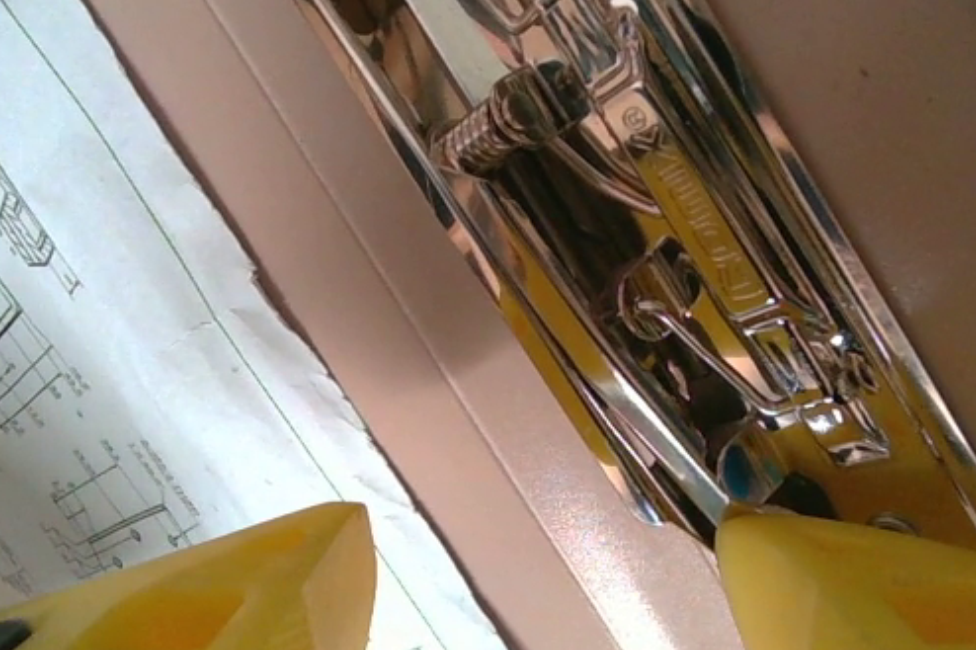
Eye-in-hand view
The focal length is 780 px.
Q1. For alignment with the drawing at (22, 230), what lateral step should the arm take? Answer in a sentence.
A1. The horizontal offset in the image from the tool tip to the drawing at (22, 230) is 99 mm left.

Q2. How far is the drawing at (22, 230) displaced vertically from the end effector's aim, in the end effector frame? Answer in a sentence.
A2. For the arm to point straight at the drawing at (22, 230), its up/down shift in the gripper's own frame is 12 mm up.

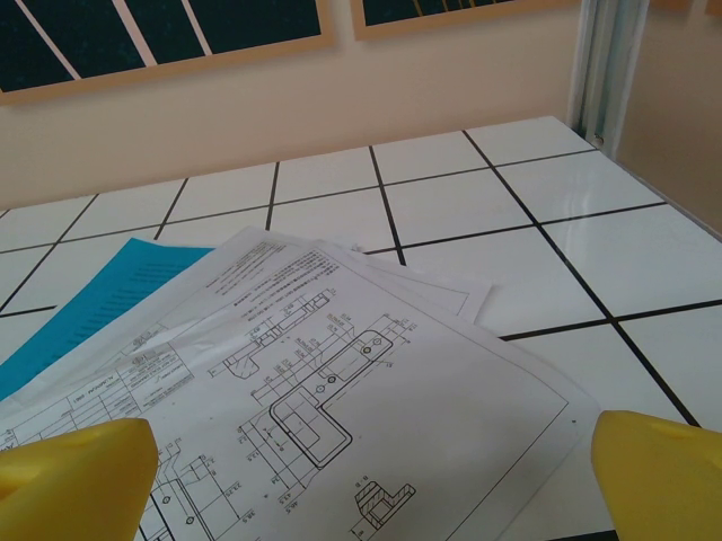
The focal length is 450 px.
Q3. For alignment with the drawing at (377, 506), what lateral step should the arm take? Answer in a sentence.
A3. The horizontal offset in the image from the tool tip to the drawing at (377, 506) is 4 mm right.

Q4. How far is the drawing at (377, 506) displaced vertically from the end effector's aim, in the end effector frame? Answer in a sentence.
A4. For the arm to point straight at the drawing at (377, 506), its up/down shift in the gripper's own frame is 90 mm down.

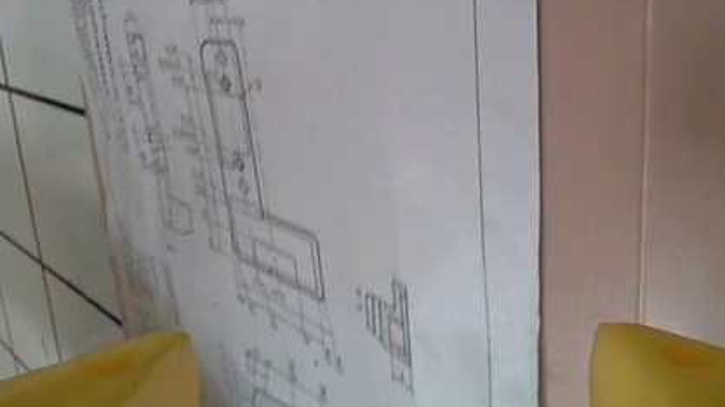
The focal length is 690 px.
Q5. For alignment with the drawing at (150, 136), what lateral step should the arm take? Answer in a sentence.
A5. The horizontal offset in the image from the tool tip to the drawing at (150, 136) is 85 mm left.

